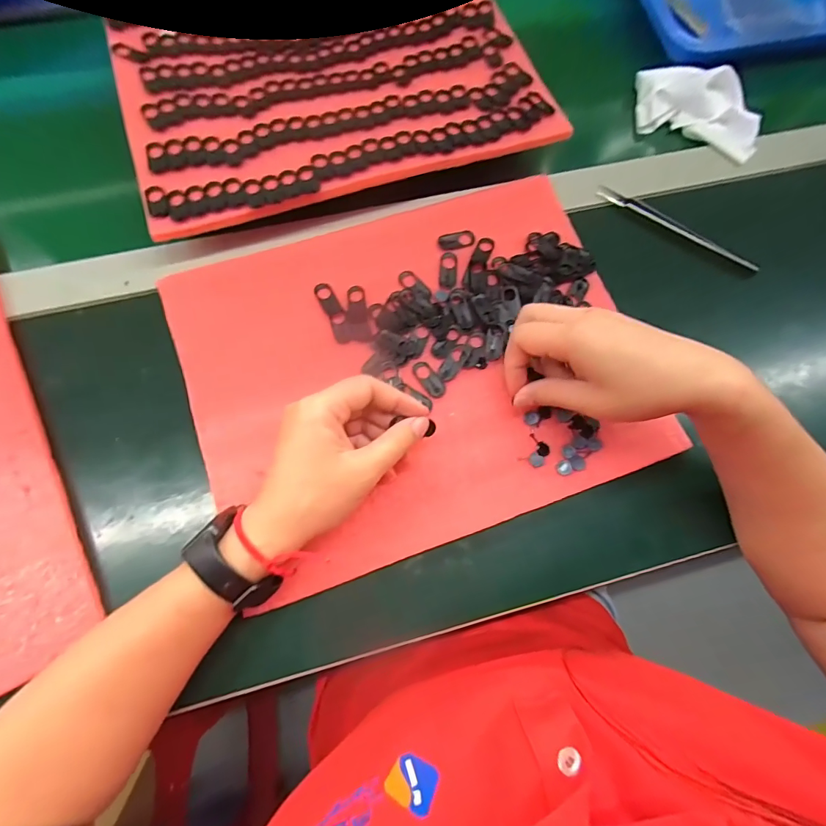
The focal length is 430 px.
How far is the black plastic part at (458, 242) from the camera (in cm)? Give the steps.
Edges: (437, 245), (475, 237)
Physical span ≈ 3.2 cm
Span in the image = sqrt((475 - 437)^2 + (245 - 237)^2) = 39 px
Distance from the camera = focal length * physical span / span in the image = 430 * 3.2 / 39 = 35.3 cm
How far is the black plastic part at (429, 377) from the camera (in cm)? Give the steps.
Edges: (416, 362), (442, 396)
Physical span ≈ 3.3 cm
Span in the image = sqrt((442 - 416)^2 + (396 - 362)^2) = 43 px
Distance from the camera = focal length * physical span / span in the image = 430 * 3.3 / 43 = 33.0 cm
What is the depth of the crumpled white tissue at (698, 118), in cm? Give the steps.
Edges: (634, 117), (761, 117)
Physical span ≈ 12.4 cm
Span in the image = 761 - 634 = 127 px
Distance from the camera = focal length * physical span / span in the image = 430 * 12.4 / 127 = 42.0 cm
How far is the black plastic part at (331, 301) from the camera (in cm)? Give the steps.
Edges: (318, 284), (337, 316)
Physical span ≈ 2.9 cm
Span in the image = sqrt((337 - 318)^2 + (316 - 284)^2) = 37 px
Distance from the camera = focal length * physical span / span in the image = 430 * 2.9 / 37 = 33.7 cm
